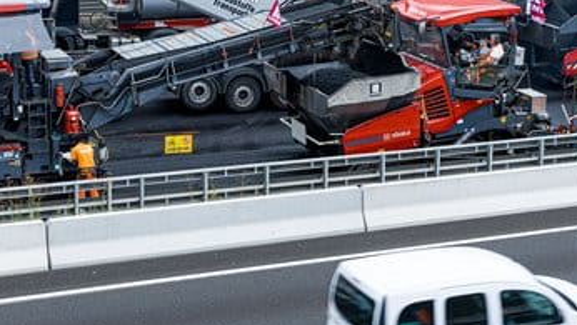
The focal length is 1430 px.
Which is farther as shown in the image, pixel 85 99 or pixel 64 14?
pixel 64 14

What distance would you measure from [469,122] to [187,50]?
5113mm

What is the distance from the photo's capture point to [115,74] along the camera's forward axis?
956 inches

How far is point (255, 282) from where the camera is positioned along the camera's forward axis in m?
18.7

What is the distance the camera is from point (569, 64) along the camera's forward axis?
97.2 feet

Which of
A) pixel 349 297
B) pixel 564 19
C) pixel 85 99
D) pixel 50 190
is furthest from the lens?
pixel 564 19

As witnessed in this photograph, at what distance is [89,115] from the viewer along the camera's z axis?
23.9 m

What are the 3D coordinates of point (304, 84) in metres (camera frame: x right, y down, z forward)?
(0.26, -1.31, 23.93)

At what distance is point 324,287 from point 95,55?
9.01m

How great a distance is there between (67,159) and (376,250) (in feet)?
16.6

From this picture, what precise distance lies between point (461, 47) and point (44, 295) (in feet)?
31.1

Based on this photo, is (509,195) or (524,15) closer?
(509,195)

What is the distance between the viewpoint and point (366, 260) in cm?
1526

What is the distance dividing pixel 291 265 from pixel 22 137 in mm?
4925

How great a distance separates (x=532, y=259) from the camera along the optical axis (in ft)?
63.7

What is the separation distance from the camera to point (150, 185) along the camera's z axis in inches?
821

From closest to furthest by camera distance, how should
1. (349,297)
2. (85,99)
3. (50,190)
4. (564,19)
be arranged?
(349,297)
(50,190)
(85,99)
(564,19)

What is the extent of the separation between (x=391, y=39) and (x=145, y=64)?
434 centimetres

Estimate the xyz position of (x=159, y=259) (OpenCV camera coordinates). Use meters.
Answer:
(-1.79, 1.34, 19.83)

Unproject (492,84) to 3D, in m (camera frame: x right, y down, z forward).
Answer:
(3.46, -1.33, 24.26)

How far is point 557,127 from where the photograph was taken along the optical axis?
25.0 m

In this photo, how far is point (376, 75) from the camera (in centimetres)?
2384

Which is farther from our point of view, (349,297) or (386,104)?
(386,104)
